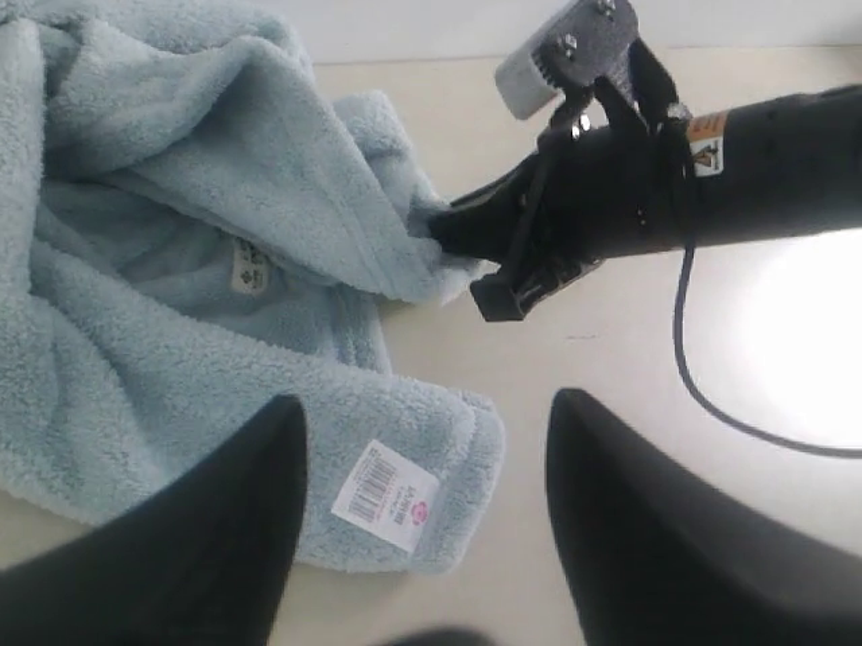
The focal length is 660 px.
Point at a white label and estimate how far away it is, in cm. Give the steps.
Location: (387, 494)
Endpoints: (371, 532), (408, 460)
Size in the image = sqrt((408 - 371)^2 + (532 - 460)^2) = 81 px
Real size ≈ 3.0 cm
Depth = focal length * real size / size in the image = 660 * 3.0 / 81 = 24.4 cm
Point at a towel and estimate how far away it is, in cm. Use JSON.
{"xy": [210, 222], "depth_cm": 28.6}
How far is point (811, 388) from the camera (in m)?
0.472
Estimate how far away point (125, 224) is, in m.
0.288
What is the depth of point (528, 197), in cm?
27.7
